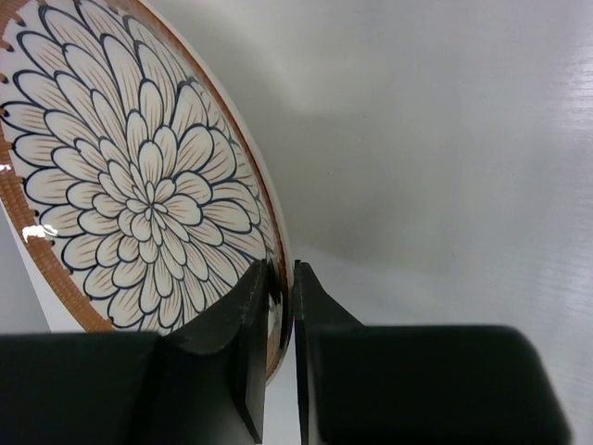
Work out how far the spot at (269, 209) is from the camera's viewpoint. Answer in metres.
Roughly 0.15 metres from the viewpoint.
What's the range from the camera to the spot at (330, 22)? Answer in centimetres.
Depth: 12 centimetres.
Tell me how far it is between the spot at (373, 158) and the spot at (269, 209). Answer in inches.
About 2 inches.
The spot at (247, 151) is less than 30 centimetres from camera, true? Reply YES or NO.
YES
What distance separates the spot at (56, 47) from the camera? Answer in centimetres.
Looks like 16 centimetres.
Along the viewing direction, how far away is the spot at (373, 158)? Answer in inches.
That's 5 inches.
